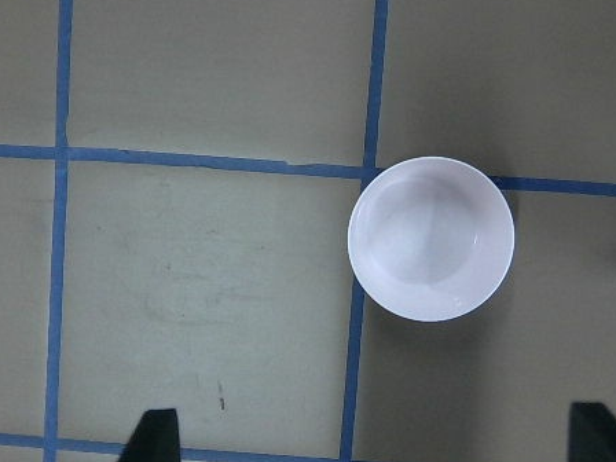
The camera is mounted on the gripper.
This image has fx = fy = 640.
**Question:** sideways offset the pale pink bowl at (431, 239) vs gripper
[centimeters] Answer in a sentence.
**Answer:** The TCP must translate sideways to align with the pale pink bowl at (431, 239), by 7.2 centimeters to the right.

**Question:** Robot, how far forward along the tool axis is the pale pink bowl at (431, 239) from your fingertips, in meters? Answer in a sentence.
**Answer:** The forward distance from the fingertips along the gripper's axis to the pale pink bowl at (431, 239) is 0.338 meters.

